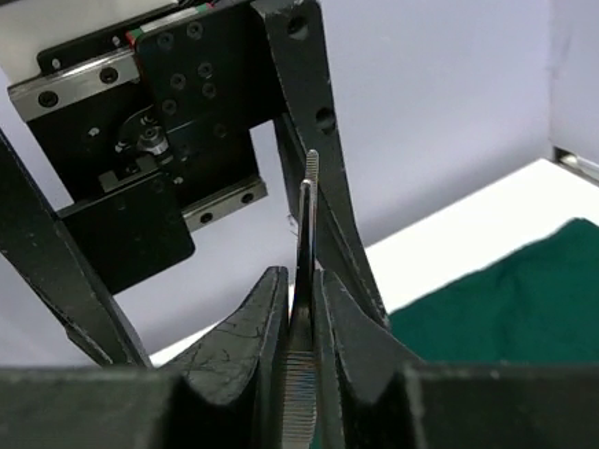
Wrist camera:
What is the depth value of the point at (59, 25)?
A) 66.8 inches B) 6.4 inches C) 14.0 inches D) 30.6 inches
B)
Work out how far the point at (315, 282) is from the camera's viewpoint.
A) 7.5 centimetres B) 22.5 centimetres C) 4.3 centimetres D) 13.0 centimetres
D)
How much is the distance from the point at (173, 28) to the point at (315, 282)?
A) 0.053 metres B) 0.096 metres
B)
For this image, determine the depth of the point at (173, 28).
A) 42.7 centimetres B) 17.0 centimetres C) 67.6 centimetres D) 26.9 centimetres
B)
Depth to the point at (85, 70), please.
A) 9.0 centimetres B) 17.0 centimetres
B)
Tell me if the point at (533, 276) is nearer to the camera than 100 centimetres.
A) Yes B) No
A)
